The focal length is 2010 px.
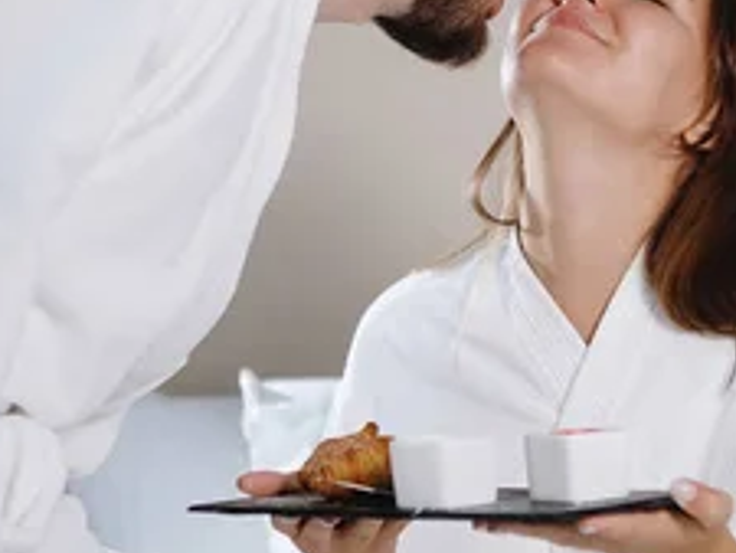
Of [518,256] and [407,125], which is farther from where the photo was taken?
[407,125]

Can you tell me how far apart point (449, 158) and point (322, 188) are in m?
0.18

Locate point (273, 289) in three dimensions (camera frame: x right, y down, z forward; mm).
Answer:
(-133, 18, 2879)

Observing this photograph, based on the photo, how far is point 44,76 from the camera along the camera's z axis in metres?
1.27

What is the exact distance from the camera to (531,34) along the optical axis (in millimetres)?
1877

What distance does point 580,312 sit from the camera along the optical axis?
1852 mm

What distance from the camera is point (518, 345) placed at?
1.85 metres

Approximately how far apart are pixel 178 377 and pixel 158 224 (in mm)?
1529

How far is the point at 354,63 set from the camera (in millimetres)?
2860

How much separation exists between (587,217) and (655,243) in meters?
0.07

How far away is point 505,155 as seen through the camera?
283cm

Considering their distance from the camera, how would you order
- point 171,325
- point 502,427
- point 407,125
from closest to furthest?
point 171,325
point 502,427
point 407,125

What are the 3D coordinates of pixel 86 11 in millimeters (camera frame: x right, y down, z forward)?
(-176, -167, 1294)

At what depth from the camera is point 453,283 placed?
195cm

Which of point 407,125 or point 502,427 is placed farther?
point 407,125

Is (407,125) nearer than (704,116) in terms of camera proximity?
No

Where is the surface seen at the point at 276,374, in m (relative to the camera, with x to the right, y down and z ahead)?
(-0.13, 0.14, 2.89)

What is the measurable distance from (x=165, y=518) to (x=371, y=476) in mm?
1029

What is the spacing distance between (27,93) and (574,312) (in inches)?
28.8

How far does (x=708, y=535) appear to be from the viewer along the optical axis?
1.37m

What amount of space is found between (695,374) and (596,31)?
13.4 inches

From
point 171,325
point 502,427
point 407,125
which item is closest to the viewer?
point 171,325

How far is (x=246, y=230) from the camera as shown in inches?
57.4
